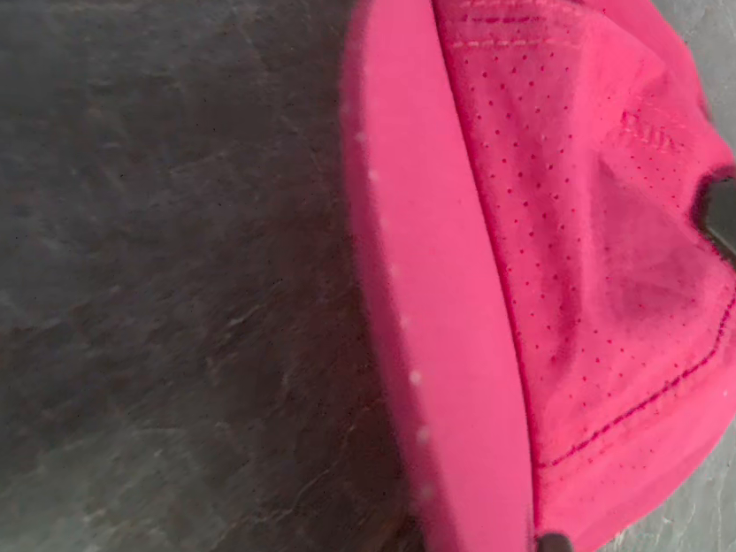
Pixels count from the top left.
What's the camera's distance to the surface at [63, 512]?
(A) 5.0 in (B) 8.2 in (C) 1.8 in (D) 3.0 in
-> (A) 5.0 in
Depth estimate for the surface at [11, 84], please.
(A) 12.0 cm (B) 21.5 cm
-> (A) 12.0 cm
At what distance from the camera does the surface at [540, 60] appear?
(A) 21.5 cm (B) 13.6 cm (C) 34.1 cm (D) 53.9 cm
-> (B) 13.6 cm
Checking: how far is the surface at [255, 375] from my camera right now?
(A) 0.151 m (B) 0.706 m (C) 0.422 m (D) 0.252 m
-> (A) 0.151 m
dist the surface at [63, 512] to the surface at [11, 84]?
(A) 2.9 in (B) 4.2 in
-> (A) 2.9 in
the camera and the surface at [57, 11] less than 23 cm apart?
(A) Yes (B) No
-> (A) Yes
